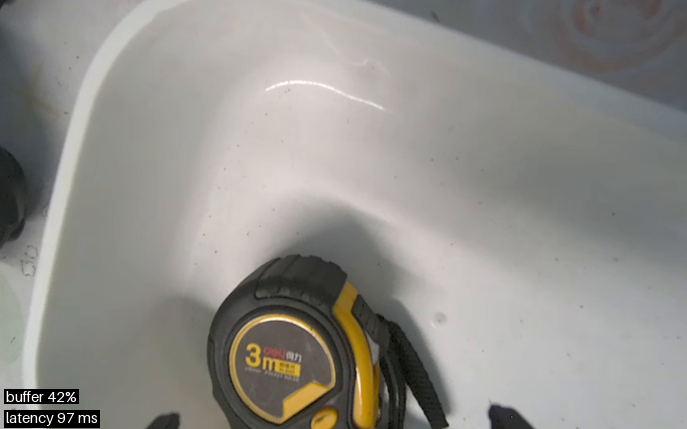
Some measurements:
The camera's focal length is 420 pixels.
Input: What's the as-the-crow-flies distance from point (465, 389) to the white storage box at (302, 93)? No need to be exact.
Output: 127 mm.
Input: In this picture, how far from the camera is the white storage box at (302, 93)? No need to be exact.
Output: 162 mm.
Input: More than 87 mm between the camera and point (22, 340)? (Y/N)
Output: Y.
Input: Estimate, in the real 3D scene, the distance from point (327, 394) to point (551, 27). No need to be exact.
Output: 142 mm.
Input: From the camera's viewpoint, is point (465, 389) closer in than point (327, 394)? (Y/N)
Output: N.
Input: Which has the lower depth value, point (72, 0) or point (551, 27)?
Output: Point (551, 27).
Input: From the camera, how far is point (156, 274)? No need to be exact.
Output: 170 mm.
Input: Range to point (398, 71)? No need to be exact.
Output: 156 mm.
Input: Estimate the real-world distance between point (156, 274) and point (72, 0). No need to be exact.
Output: 119 mm.
